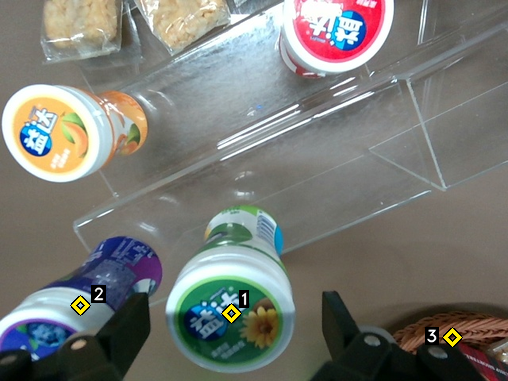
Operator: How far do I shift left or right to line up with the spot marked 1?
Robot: left 0.1 cm
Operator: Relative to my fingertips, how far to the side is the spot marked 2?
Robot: left 7.0 cm
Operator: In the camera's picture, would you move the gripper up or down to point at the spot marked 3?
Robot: down
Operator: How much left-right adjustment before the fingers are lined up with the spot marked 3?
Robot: right 21.8 cm
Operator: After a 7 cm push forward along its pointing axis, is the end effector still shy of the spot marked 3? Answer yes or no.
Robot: yes
